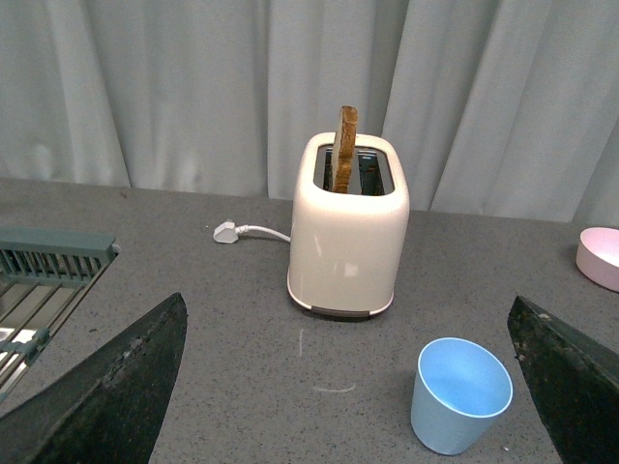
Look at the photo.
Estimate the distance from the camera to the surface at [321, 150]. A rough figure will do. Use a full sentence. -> The distance from the camera to the surface at [321, 150] is 51 cm.
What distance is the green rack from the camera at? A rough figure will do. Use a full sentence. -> The distance between the camera and the green rack comes out to 59 cm.
